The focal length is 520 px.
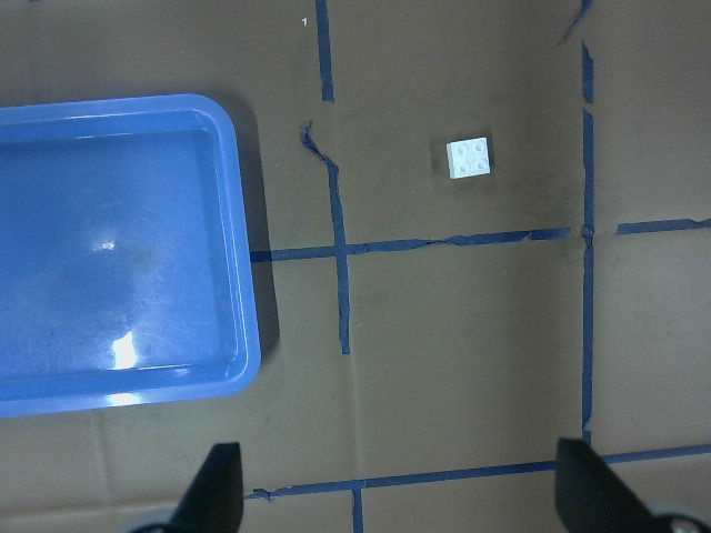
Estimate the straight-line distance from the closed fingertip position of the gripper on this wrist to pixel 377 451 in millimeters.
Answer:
381

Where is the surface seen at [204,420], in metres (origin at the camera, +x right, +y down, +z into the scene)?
(-0.149, 0.150, 0.503)

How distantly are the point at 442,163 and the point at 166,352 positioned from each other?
31.4 centimetres

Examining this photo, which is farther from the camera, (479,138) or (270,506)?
(270,506)

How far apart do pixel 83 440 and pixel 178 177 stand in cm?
27.3

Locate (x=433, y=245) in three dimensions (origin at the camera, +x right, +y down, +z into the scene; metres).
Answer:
(0.072, -0.019, 0.488)

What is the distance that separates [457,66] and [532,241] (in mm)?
177

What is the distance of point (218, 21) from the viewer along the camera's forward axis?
0.446 m

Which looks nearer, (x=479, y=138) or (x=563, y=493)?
(x=563, y=493)

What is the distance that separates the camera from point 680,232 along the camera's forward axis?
50.0cm

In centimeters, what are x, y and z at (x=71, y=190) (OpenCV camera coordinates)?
(-25.6, -6.8, 46.1)

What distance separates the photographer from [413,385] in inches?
20.05

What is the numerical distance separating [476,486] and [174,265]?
372 mm

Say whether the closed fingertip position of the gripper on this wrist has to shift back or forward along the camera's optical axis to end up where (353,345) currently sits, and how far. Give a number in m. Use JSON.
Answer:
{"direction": "forward", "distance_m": 0.339}

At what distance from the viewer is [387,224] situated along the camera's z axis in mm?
482

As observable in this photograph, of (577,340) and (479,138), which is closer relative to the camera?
(479,138)

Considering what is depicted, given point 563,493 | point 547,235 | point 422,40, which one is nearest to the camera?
point 563,493

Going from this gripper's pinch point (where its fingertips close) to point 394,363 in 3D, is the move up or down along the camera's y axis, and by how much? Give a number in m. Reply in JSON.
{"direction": "down", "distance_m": 0.037}

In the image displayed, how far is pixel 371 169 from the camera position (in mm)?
473

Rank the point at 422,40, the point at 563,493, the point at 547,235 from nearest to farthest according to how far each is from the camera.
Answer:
the point at 563,493 → the point at 422,40 → the point at 547,235

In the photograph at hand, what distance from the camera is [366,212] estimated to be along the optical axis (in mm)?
479

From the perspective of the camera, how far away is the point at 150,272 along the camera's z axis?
477 millimetres

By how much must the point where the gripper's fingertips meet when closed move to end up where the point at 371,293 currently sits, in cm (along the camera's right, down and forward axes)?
(0.1, -3.2, 33.2)

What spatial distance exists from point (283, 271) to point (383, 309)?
102mm

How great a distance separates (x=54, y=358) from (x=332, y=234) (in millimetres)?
286

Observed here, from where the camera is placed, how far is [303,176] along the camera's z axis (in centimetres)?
47.1

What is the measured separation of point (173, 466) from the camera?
510 mm
